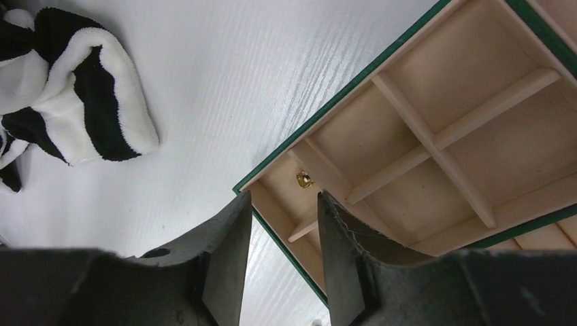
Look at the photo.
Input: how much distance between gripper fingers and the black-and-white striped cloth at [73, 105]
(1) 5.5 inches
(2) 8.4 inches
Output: (2)
